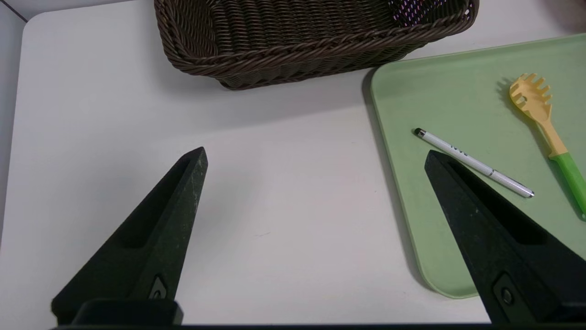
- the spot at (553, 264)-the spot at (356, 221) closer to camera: the spot at (553, 264)
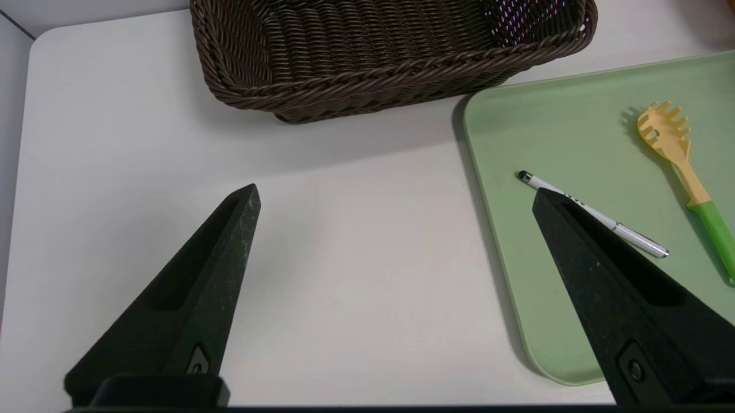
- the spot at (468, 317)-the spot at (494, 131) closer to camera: the spot at (468, 317)
